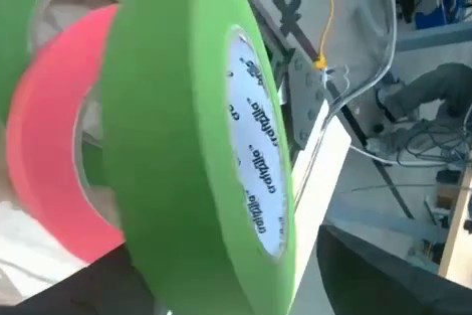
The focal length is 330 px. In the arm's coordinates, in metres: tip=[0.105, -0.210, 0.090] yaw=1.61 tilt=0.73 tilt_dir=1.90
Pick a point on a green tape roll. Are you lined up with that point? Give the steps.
Green tape roll: at (198, 157)
Where the gripper would land if lowered straight down: (107, 190)
Error right in the picture ≈ -0.036 m (measured in the arm's xy plane; from this camera angle, the point appears right of the landing spot)
Error up in the picture ≈ 0.030 m
Picture right, in the arm's axes = (cos(yaw), sin(yaw)) = (cos(1.61), sin(1.61)) = (-0.039, 0.999)
Picture up, in the arm's axes = (-sin(yaw), cos(yaw)) = (-0.999, -0.039)
Move = error right × picture right + error up × picture up = -0.036 × (-0.039, 0.999) + 0.030 × (-0.999, -0.039) = (-0.029, -0.037) m
New position = tip + move = (0.105, -0.210) + (-0.029, -0.037) = (0.076, -0.247) m
Distance to move = √((-0.029)² + (-0.037)²) = 0.047 m
Lined up (within 0.02 m)? 0.047 ≥ 0.02, so no
